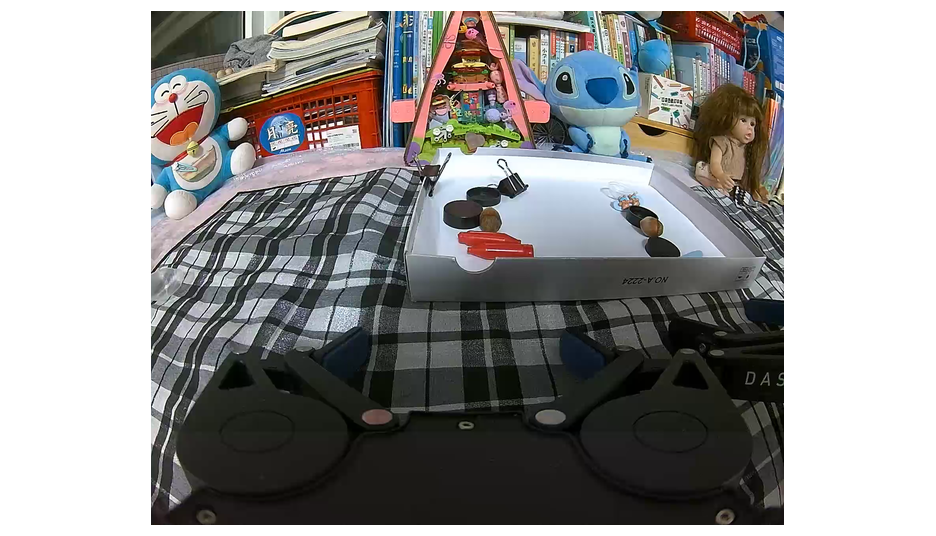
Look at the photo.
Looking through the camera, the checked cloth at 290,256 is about 20.6 cm away.
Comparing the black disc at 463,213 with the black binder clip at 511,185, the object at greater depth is the black binder clip.
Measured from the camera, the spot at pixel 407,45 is 37.1 cm away.
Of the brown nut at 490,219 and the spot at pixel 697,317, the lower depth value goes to the spot at pixel 697,317.
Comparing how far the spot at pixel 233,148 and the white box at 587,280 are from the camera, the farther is the spot at pixel 233,148.
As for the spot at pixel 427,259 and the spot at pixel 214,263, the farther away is the spot at pixel 214,263.
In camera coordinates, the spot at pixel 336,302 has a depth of 17.0 cm.
